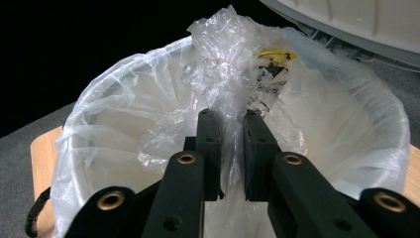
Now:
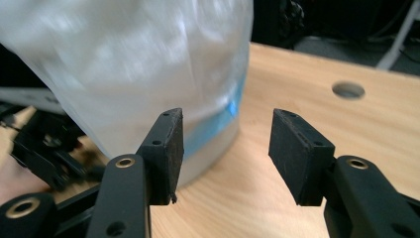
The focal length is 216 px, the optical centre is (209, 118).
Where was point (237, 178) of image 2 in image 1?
out of view
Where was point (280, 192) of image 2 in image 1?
out of view
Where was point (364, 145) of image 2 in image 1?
out of view
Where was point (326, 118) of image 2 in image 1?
out of view
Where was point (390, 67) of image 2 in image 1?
out of view
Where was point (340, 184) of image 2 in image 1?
on the gripper
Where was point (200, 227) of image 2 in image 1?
out of view
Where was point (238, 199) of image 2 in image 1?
out of view
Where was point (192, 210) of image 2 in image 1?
out of view
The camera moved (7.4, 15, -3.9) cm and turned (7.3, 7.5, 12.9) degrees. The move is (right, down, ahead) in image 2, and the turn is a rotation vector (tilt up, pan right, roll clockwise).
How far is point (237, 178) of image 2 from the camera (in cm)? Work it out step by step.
Same point in image 1: out of view, so can't triangulate
Depth by eye ≈ 28.4 cm
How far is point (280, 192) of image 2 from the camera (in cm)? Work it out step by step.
Same point in image 1: out of view, so can't triangulate
Depth by eye ≈ 26.1 cm
